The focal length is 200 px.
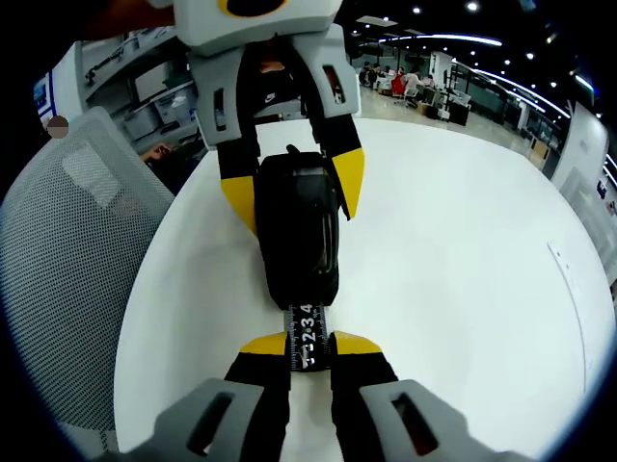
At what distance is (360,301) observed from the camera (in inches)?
5.48

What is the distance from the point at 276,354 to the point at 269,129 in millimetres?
443

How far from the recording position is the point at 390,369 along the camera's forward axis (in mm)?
66

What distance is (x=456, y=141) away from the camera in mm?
386

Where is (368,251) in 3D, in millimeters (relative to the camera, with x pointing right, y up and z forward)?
(49, -12, 169)

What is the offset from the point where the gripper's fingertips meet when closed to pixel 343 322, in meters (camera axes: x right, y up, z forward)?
(0.018, 0.003, 0.004)

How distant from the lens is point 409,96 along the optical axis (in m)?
3.46

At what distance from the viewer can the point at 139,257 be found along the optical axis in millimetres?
189

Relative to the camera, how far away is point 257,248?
0.18m

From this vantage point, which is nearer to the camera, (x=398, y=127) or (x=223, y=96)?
(x=223, y=96)

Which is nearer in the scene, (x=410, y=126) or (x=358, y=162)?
(x=358, y=162)

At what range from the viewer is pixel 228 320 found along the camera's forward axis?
0.433 ft

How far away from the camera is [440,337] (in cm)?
11.3

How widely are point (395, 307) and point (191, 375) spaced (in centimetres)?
15.7

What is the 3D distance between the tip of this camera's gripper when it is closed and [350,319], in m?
0.02

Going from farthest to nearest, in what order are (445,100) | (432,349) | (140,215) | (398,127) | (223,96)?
(445,100)
(398,127)
(140,215)
(432,349)
(223,96)

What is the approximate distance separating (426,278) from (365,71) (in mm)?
6223

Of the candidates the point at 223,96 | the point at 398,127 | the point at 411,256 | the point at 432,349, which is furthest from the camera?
the point at 398,127

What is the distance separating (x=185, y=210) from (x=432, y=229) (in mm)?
287

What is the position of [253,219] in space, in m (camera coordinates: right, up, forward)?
(-0.037, 0.011, 0.125)

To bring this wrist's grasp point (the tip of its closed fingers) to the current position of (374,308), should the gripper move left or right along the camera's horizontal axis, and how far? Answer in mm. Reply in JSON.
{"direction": "right", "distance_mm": 41}

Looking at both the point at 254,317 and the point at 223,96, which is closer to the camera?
the point at 223,96

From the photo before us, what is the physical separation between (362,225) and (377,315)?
0.09 metres

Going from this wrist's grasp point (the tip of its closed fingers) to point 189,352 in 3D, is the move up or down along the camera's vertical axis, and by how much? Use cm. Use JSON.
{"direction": "down", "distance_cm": 2.3}

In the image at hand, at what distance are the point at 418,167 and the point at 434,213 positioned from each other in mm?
108

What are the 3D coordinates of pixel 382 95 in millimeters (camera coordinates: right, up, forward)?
(1798, 3600, 4008)

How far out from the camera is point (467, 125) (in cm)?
309.6
